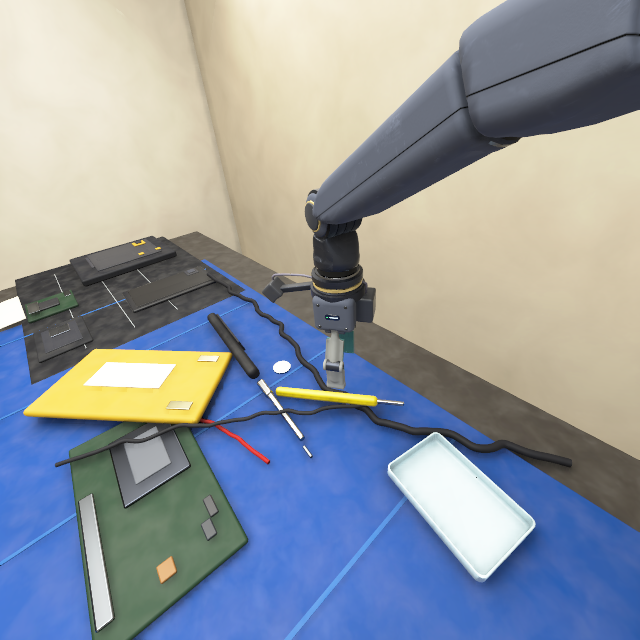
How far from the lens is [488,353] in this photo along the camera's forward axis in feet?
4.64

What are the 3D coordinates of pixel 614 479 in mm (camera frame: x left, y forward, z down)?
(-472, 500, 255)

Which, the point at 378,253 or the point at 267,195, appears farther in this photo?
the point at 267,195

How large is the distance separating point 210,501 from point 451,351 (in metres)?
1.37

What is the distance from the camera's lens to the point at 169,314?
98.1cm

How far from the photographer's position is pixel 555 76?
11.0 cm

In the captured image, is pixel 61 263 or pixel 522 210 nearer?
pixel 522 210

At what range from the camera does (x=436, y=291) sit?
1.48 m

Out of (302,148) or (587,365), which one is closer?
(587,365)

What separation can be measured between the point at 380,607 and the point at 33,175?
254.0cm

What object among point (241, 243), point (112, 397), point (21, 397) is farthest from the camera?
point (241, 243)

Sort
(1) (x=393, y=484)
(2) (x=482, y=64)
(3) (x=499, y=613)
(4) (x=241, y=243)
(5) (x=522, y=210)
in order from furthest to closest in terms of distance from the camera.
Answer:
(4) (x=241, y=243)
(5) (x=522, y=210)
(1) (x=393, y=484)
(3) (x=499, y=613)
(2) (x=482, y=64)

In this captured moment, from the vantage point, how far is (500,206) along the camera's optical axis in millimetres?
1117

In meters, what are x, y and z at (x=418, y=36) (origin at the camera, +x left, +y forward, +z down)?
(-0.340, 1.078, -0.979)

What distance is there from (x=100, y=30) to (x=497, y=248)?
7.918 ft

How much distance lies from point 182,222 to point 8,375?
6.282ft

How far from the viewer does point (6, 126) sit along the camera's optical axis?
5.472ft

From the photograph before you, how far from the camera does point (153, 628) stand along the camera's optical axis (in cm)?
39.0

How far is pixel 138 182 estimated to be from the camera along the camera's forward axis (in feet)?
7.09

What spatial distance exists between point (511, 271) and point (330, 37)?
1229 millimetres

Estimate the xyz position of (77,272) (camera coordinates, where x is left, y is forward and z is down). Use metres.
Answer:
(0.954, 1.228, -0.187)

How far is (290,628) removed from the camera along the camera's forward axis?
15.01 inches

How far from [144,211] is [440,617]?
2614mm
